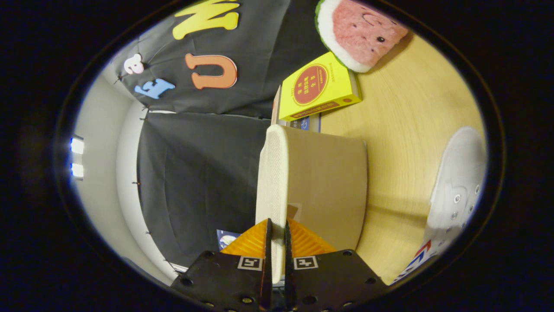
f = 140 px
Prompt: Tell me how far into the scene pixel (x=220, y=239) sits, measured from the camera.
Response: 890 mm

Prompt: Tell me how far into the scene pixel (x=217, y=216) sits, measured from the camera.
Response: 948 mm

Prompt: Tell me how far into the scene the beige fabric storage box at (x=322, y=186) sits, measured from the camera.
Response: 172 mm

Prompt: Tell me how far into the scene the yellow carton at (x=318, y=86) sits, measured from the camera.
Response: 290 mm

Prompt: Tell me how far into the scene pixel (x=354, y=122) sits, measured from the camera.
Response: 262 mm

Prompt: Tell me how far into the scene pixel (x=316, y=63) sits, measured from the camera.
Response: 285 mm

